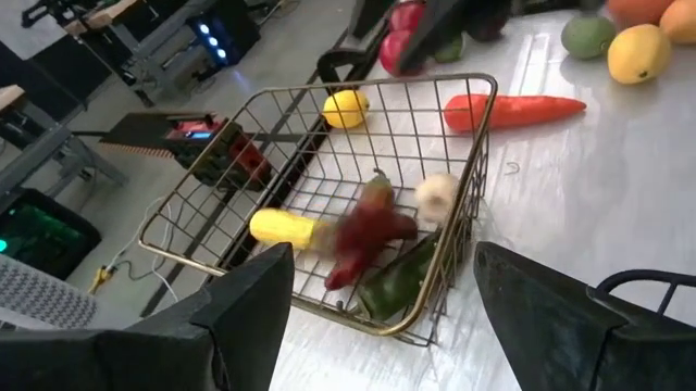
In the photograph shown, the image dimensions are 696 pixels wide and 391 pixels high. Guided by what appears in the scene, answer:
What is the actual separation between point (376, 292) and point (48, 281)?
4.653 ft

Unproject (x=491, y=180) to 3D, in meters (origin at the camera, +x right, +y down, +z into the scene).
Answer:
(0.146, -0.019, 0.368)

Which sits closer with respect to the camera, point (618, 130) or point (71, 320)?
point (618, 130)

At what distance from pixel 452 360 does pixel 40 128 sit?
9.840ft

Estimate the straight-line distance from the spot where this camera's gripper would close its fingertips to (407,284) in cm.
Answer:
18.1

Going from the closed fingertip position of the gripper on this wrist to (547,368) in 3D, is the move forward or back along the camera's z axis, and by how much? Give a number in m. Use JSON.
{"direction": "back", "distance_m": 0.037}

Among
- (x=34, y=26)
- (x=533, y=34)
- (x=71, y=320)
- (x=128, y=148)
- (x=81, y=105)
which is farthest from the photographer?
(x=81, y=105)

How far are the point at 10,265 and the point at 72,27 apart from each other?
2799mm

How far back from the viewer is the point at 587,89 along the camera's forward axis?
0.395 meters

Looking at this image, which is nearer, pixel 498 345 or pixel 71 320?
pixel 498 345

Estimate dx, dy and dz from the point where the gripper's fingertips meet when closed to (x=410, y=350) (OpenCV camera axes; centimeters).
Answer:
(3.9, 10.8, 18.4)

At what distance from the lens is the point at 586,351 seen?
0.203 feet

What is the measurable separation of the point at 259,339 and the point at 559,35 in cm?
55.7

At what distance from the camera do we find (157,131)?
3.018 m

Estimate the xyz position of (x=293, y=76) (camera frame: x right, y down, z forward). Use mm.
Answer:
(-454, -955, 2742)

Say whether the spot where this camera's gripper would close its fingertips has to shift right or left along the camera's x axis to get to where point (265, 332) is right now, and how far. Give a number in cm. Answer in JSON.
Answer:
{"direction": "left", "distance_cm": 3.0}

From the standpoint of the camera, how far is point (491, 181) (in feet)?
1.204

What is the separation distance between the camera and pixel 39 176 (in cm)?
272.2

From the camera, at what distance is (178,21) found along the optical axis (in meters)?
3.158

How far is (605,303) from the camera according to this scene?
0.217ft

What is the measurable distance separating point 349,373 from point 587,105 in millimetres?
371

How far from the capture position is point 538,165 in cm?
35.7

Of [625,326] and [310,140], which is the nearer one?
[625,326]

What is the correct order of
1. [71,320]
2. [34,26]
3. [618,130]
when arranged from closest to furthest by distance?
[618,130] < [71,320] < [34,26]

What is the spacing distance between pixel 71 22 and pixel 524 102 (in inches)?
155.24

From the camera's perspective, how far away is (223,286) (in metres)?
0.075

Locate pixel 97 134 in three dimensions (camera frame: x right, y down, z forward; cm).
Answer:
(-260.9, -66.5, 358.0)
